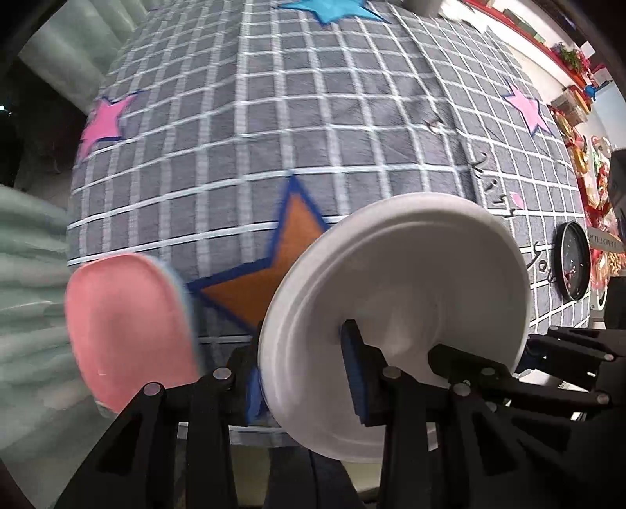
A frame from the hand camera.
Could you estimate how far the spot at pixel [326, 111] is from the camera in inches? No need to be exact. Digits only. 7
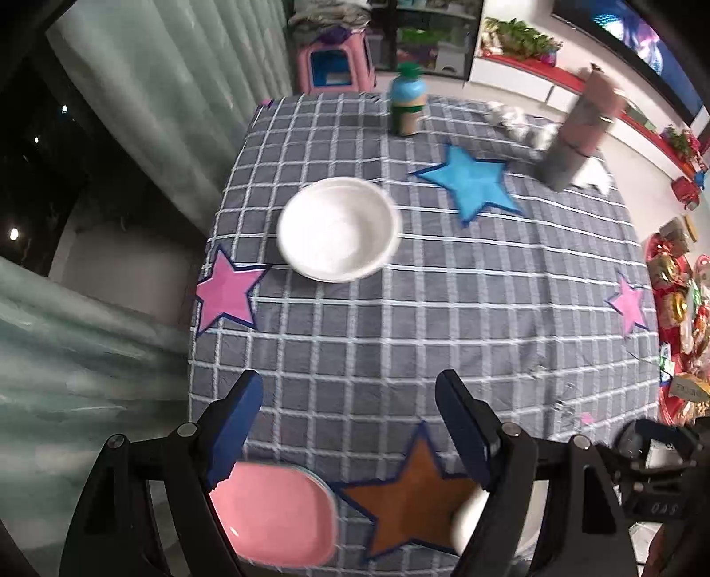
Could you estimate how far the spot at pixel [354, 478] is from the camera in inches? No need to be exact. Digits only. 10
